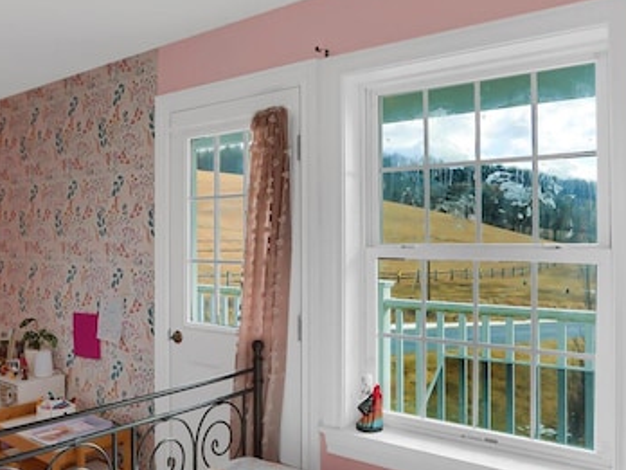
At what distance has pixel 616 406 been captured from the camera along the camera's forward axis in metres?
1.86

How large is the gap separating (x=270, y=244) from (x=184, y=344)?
86cm

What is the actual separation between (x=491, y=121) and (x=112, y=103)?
2.16 metres

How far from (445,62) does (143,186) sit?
1738 mm

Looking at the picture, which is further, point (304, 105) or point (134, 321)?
point (134, 321)

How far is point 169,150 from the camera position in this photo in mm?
3054

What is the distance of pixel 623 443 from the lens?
1.84 metres

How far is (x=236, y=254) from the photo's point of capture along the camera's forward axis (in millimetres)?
2878

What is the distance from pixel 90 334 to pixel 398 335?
196 cm

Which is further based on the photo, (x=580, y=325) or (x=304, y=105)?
(x=304, y=105)

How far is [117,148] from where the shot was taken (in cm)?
334

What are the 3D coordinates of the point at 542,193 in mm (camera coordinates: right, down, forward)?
(800, -144, 2168)

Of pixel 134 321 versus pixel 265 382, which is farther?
pixel 134 321

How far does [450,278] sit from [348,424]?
0.72m

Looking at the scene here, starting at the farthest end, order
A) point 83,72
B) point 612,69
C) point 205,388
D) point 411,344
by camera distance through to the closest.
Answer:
point 83,72, point 205,388, point 411,344, point 612,69

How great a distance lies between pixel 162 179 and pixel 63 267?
3.58 feet

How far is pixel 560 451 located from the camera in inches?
82.4

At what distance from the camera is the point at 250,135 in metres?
2.78

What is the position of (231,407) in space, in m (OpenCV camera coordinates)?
(-0.36, 0.76, 2.58)

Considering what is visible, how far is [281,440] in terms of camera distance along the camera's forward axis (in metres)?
2.55

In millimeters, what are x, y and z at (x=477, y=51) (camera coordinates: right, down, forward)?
(565, -636, 2136)

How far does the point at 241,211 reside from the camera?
2.87 metres

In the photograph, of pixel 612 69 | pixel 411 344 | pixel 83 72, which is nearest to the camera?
pixel 612 69
